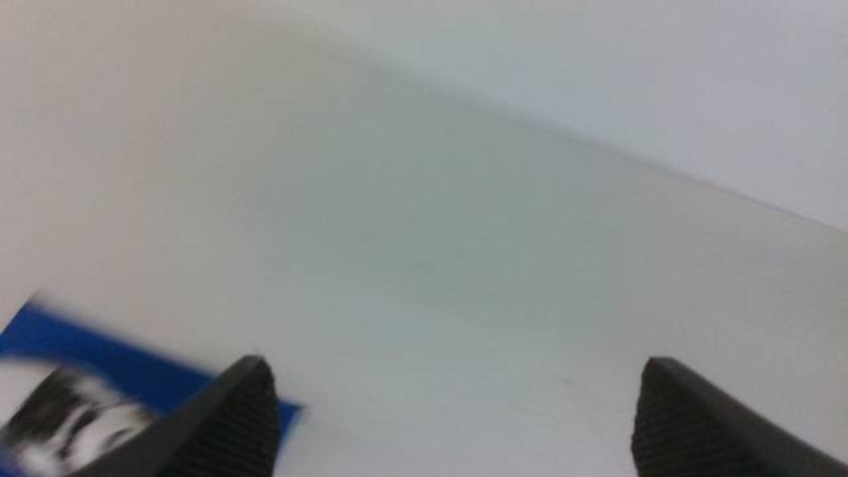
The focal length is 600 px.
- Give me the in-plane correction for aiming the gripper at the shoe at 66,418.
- Left 0.203 m / down 0.135 m.
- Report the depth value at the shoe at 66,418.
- 0.333 m.
